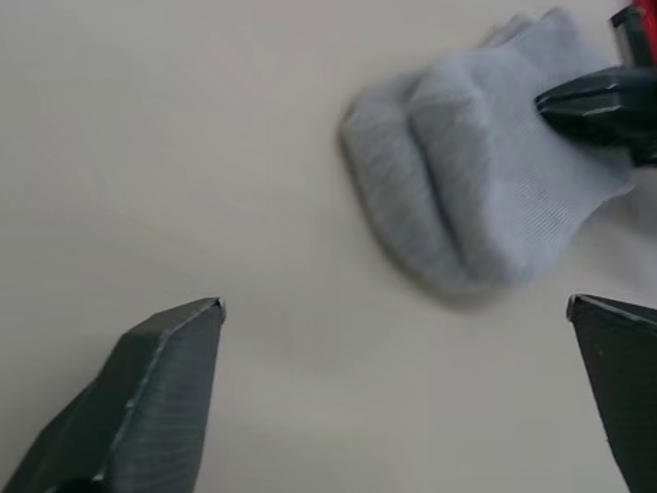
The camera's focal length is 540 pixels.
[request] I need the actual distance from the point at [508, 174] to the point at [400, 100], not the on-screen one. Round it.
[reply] About 4 cm.
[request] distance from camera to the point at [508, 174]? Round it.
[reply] It's roughly 17 cm from the lens.
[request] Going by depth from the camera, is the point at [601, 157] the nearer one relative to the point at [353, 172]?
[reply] no
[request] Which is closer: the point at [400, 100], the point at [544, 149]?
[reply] The point at [400, 100], I think.
